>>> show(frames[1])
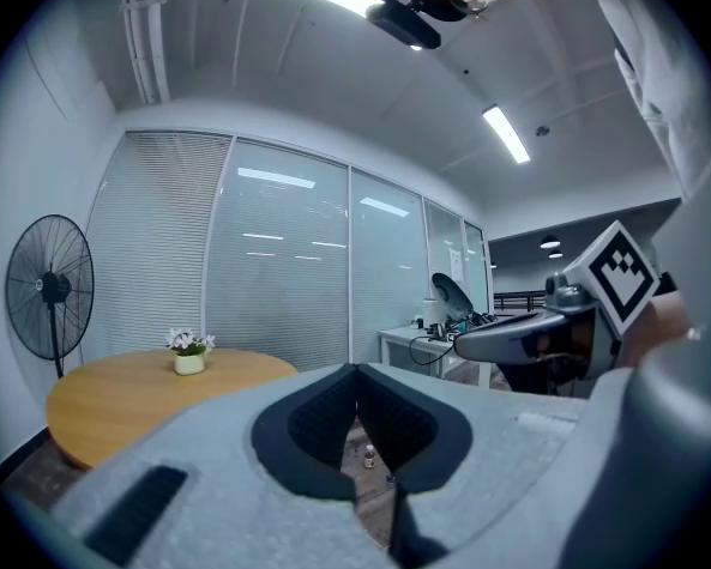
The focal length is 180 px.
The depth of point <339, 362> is one hundred forty-six centimetres.
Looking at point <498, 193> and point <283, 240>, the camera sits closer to point <283, 240>.
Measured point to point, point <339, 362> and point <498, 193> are four hundred thirty-seven centimetres apart.
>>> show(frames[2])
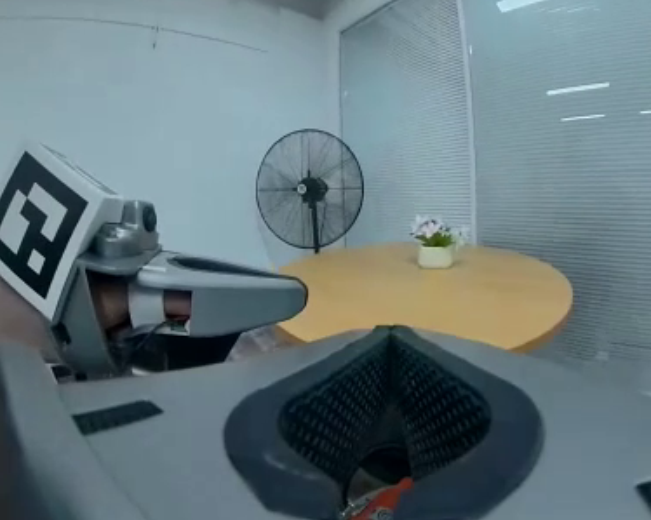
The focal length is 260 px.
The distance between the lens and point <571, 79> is sixty centimetres.
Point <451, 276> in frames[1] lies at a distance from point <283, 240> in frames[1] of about two hundred twenty-one centimetres.
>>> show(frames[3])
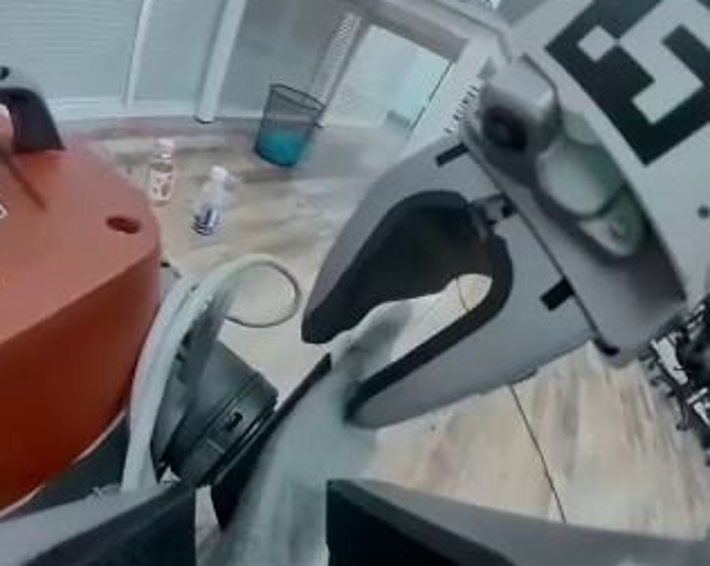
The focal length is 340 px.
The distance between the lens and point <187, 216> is eighty-one centimetres.
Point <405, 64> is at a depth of two hundred forty-seven centimetres.
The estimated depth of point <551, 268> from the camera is eleven centimetres.
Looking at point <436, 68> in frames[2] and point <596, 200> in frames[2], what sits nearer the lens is point <596, 200> in frames[2].
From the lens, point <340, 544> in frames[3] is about eight centimetres away.
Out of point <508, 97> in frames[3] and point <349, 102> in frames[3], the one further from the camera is point <349, 102> in frames[3].
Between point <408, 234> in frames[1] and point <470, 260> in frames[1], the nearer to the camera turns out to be point <408, 234> in frames[1].
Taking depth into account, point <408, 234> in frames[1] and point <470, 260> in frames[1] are one hundred sixty-four centimetres apart.
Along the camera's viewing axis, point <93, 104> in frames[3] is ninety-two centimetres out.
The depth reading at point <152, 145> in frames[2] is one hundred forty-seven centimetres.
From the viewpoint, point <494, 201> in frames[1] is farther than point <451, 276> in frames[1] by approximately seventy-one centimetres.
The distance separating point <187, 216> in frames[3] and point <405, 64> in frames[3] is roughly two hundred forty centimetres.
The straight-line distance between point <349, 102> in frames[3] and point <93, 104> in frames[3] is one hundred seventy-one centimetres.
